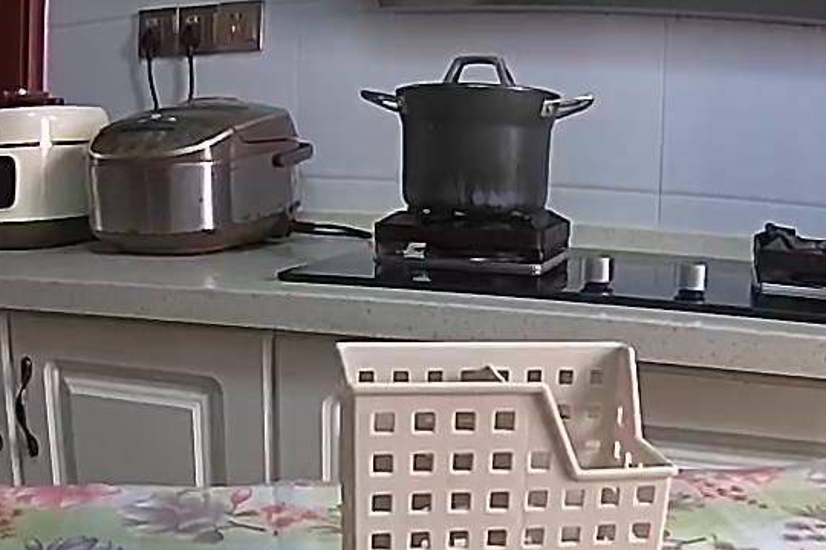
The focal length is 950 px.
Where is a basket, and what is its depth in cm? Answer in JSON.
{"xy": [510, 483], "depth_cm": 40.1}
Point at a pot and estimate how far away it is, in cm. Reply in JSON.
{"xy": [474, 138], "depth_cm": 110.7}
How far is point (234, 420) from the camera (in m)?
1.05
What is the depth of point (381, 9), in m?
1.47
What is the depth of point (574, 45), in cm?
138.1
